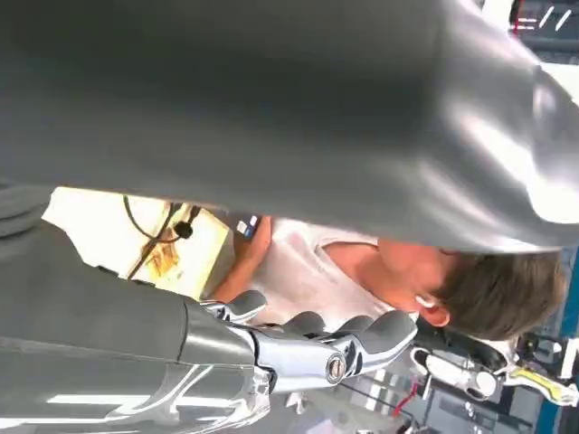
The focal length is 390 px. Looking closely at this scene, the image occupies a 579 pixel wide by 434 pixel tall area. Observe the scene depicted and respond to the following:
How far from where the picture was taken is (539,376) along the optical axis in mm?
1661

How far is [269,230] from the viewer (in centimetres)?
70.1

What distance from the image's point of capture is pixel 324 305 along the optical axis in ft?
2.114

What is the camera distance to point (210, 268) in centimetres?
63.1

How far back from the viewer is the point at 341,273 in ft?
2.178

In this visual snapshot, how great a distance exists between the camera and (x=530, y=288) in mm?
490

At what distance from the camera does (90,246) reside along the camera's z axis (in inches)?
16.93

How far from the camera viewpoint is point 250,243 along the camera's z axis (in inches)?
27.16
